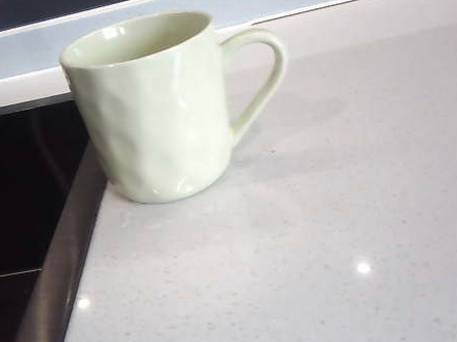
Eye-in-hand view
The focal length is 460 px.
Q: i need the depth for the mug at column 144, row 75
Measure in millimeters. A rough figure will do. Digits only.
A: 235
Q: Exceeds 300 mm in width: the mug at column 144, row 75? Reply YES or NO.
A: NO.
